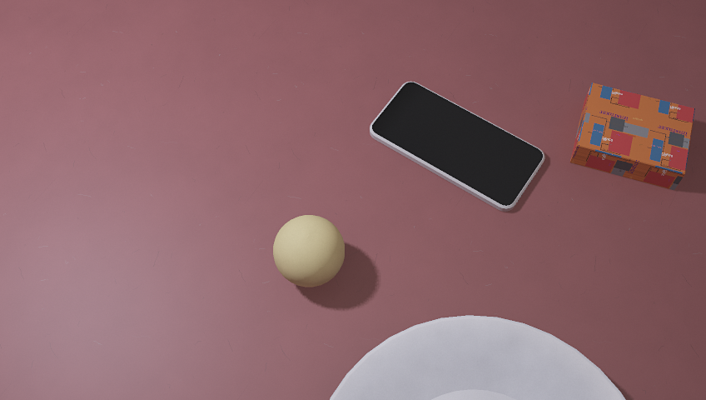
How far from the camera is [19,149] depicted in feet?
2.361

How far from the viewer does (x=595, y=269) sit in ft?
2.174

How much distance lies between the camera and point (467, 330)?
0.617 meters

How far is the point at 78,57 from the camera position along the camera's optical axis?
2.524 feet

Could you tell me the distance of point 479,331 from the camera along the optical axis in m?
0.617

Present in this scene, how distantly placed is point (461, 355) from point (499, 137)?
205 mm

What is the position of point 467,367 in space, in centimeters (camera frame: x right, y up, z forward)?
(8.7, -12.6, 61.4)

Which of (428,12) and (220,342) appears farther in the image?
(428,12)

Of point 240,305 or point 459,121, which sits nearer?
point 240,305

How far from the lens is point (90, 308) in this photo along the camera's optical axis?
64.8 cm

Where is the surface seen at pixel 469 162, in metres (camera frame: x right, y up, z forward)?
(0.101, 0.033, 0.702)

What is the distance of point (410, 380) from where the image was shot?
0.608 m

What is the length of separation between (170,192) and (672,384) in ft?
1.424

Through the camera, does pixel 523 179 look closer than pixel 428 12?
Yes

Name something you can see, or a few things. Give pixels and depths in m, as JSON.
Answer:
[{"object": "box", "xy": [633, 136], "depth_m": 0.690}]

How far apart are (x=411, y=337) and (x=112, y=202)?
0.923 feet

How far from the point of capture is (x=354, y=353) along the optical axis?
0.629m

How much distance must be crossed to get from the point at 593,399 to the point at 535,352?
0.052 meters
